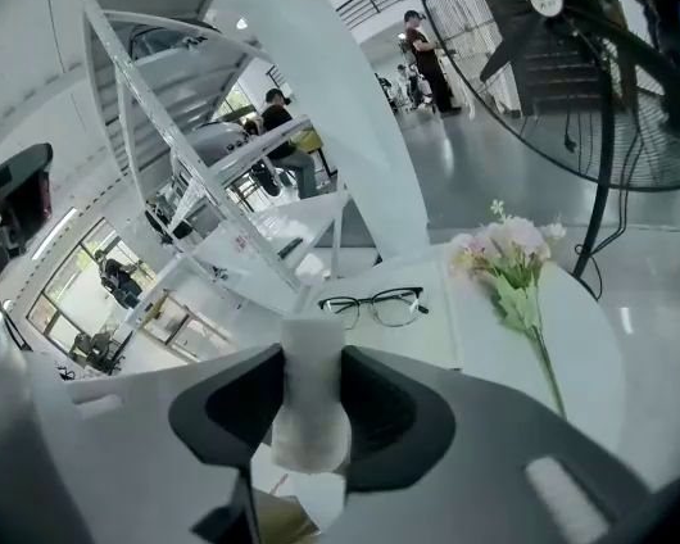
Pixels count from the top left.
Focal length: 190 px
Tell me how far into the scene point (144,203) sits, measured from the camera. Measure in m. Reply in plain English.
Point (144,203) has a depth from the camera of 1.289 m.
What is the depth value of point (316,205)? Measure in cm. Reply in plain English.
The camera is separated from point (316,205) by 99.7 cm.
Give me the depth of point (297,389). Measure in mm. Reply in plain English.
The estimated depth of point (297,389) from the camera is 102 mm.
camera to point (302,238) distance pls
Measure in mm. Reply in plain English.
Point (302,238) is at a depth of 812 mm.
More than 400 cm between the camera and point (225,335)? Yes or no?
no
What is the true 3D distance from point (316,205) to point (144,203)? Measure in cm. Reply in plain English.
A string stretched from point (316,205) to point (144,203) would measure 185.1 cm.
